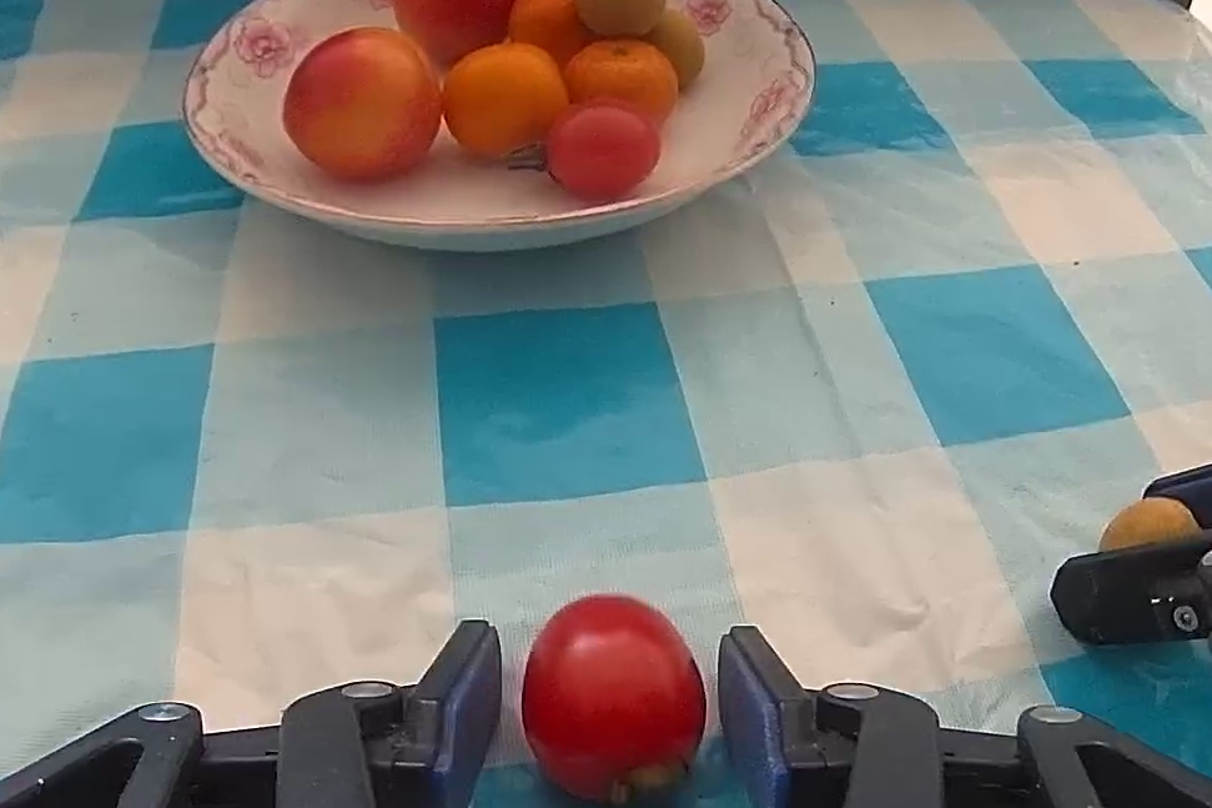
the red tomato_width (millimetres) = 29
more distant: the checked tablecloth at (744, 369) or the red tomato = checked tablecloth
the flowered bowl camera distance (millimetres) = 256
